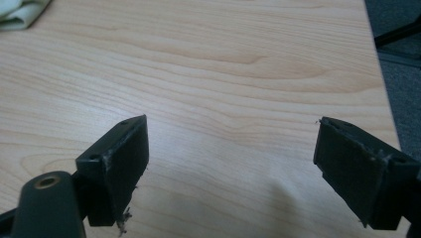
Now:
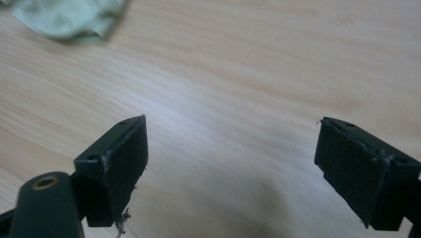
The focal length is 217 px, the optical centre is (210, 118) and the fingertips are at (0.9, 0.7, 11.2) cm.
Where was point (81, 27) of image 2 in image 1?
[2, 13]
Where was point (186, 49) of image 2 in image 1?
[112, 28]
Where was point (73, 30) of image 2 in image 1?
out of view
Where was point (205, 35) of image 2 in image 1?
[130, 16]
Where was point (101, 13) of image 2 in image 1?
[25, 1]
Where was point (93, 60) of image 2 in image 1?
[17, 43]
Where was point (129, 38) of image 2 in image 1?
[56, 23]
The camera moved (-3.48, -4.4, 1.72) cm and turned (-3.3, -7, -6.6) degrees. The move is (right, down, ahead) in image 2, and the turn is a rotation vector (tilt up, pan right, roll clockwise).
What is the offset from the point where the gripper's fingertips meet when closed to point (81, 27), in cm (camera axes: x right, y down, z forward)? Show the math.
Match in image 1: (2, 13)
Lens distortion: small
Without the rotation = (2, 13) rotated by (3.3, 7, 6.6) degrees = (55, -12)
Shift in y = -12 − 27 = -39 px
Pixels from centre = -12 − 118 = -130 px
Depth = (focal length × move down − pixels from centre × move ahead) ÷ shift = (217 × (-4.4) − (-130) × 1.72) ÷ (-39) = (-954.8 − (-223.6)) ÷ (-39) = -731.2 ÷ (-39) = 18.7 cm
Right of the camera ≈ -11.2 cm
Down from the camera ≈ -8.0 cm
From the fingertips = (right, down, depth) − fingertips = (-11.2, -8.0, 18.7) − (0.9, 0.7, 11.2) = (-12.1, -8.7, 7.5) cm
Between the fingers? no
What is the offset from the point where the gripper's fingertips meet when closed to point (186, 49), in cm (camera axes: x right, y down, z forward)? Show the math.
Match in image 1: (112, 28)
Lens distortion: small
Without the rotation = (112, 28) rotated by (3.3, 7, 6.6) degrees = (151, 8)
Shift in y = 8 − 49 = -41 px
Pixels from centre = 8 − 118 = -110 px
Depth = (focal length × move down − pixels from centre × move ahead) ÷ shift = (217 × (-4.4) − (-110) × 1.72) ÷ (-41) = (-954.8 − (-189.2)) ÷ (-41) = -765.6 ÷ (-41) = 18.7 cm
Right of the camera = (x − centre x) × depth ÷ focal length = (186 − 210) × 18.7 ÷ 217 = -2.1 cm
Down from the camera = (y − centre y) × depth ÷ focal length = (49 − 118) × 18.7 ÷ 217 = -5.9 cm
From the fingertips = (right, down, depth) − fingertips = (-2.1, -5.9, 18.7) − (0.9, 0.7, 11.2) = (-3.0, -6.6, 7.5) cm
Between the fingers? no
